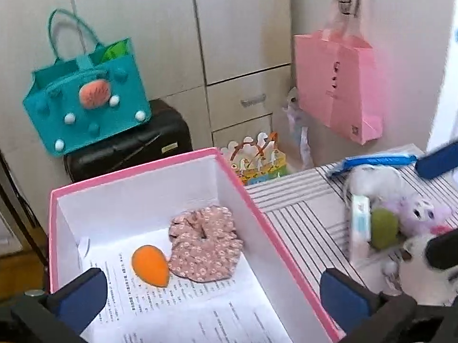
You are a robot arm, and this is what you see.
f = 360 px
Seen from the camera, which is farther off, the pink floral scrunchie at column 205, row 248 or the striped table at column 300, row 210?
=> the striped table
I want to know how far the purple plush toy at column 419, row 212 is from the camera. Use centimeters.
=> roughly 40.9 cm
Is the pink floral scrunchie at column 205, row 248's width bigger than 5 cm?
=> yes
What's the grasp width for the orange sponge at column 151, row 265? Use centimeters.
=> roughly 4.0 cm
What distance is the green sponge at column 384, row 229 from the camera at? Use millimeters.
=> roughly 408 mm
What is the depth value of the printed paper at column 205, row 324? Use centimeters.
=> roughly 36.4 cm
